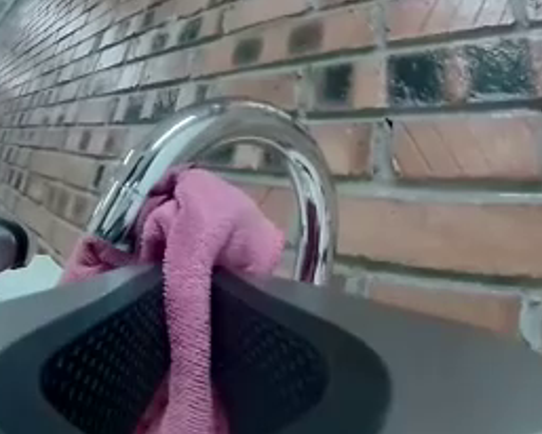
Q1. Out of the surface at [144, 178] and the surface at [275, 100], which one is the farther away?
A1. The surface at [275, 100]

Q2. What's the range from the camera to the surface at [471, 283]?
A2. Around 8.8 in

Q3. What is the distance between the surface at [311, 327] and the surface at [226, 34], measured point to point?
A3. Around 15.2 in

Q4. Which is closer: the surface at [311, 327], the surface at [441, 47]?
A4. The surface at [311, 327]

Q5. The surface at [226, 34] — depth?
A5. Around 14.2 in

